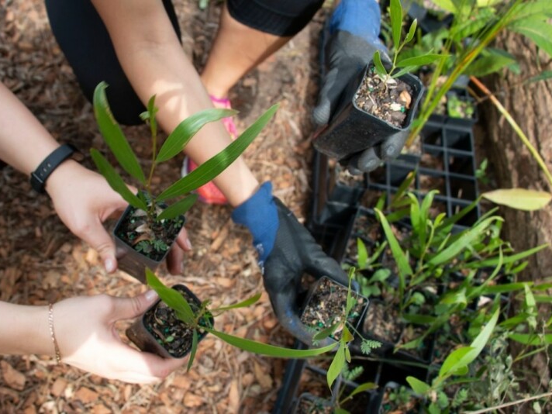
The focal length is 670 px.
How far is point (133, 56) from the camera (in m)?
0.767
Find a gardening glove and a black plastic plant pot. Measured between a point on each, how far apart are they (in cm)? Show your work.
Gardening glove: pixel (285, 256), depth ≈ 79.2 cm
Black plastic plant pot: pixel (361, 122), depth ≈ 71.2 cm
Gap across the image ≈ 16.3 cm
Depth gap = 79.2 - 71.2 = 8.0 cm
Straight-line distance = sqrt(gap across the image^2 + depth gap^2) = sqrt(16.3^2 + 8.0^2) = 18.2 cm
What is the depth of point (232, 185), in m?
0.815
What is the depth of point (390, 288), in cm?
85.8
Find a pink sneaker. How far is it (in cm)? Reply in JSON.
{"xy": [190, 165], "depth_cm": 98.2}
